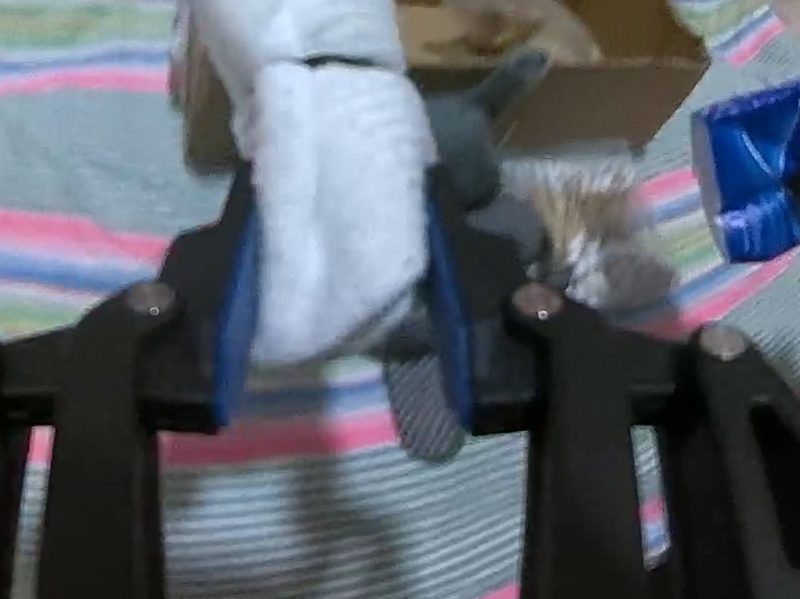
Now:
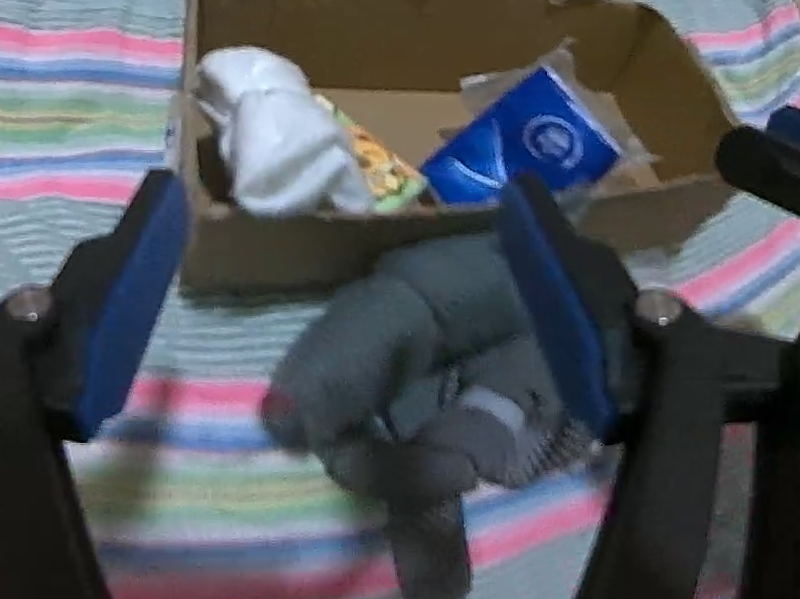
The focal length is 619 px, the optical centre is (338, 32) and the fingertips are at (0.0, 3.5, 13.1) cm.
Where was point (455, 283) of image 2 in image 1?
[446, 125]
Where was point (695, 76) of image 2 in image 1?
out of view
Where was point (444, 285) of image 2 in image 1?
[440, 126]
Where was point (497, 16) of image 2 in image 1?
out of view
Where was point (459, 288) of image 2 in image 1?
[450, 130]
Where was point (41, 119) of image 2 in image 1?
[55, 25]
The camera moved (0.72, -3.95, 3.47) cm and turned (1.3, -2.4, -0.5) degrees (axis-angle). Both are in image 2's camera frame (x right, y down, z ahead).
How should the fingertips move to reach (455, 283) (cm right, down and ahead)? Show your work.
Same point in image 1: (446, 125)
Lens distortion: too large to triangulate
Depth by eye ≈ 18.2 cm
Right of the camera ≈ 3.7 cm
Down from the camera ≈ 8.0 cm
Offset = (right, down, depth) - fingertips = (3.7, 8.0, 18.2) - (0.0, 3.5, 13.1) = (3.7, 4.5, 5.1) cm
Between the fingers? no
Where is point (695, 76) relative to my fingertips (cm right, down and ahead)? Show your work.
Same point in image 1: out of view, so can't triangulate
Depth by eye ≈ 28.7 cm
Right of the camera ≈ 18.8 cm
Down from the camera ≈ 2.3 cm
Offset = (right, down, depth) - fingertips = (18.8, 2.3, 28.7) - (0.0, 3.5, 13.1) = (18.8, -1.2, 15.6) cm
Between the fingers? no
